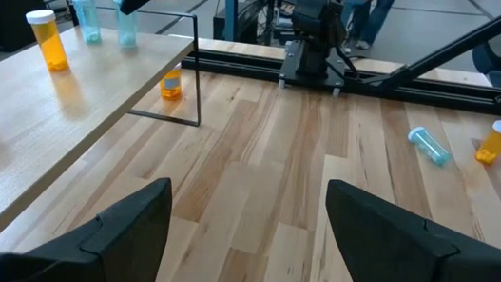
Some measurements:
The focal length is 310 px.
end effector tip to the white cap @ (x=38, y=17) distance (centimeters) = 32.3
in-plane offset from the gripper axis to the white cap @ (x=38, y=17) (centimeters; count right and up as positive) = [-20.5, 6.7]
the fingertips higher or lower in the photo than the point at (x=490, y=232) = higher
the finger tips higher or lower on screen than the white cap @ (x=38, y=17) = lower
